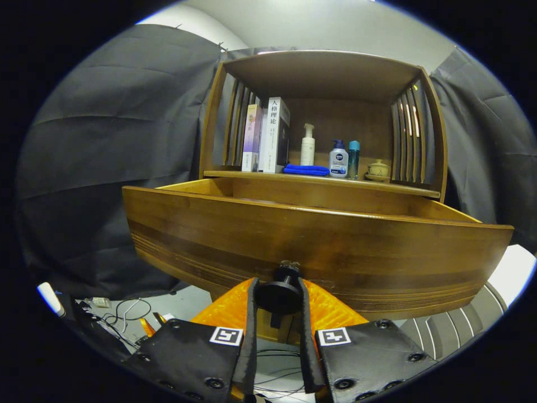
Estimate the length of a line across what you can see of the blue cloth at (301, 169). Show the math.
Actual span: about 13.3 cm
Edges: (284, 168), (329, 171)
Span in pixels = sqrt((329 - 284)^2 + (171 - 168)^2) = 45 px
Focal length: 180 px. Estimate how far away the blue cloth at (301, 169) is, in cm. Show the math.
Depth = focal length * actual span / span in pixels = 180 * 13.3 / 45 = 53.2 cm
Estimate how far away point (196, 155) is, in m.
0.881
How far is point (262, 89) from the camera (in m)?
0.554
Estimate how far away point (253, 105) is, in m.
0.474
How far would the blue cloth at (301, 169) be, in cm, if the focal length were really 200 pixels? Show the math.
Depth = focal length * actual span / span in pixels = 200 * 13.3 / 45 = 59.1 cm
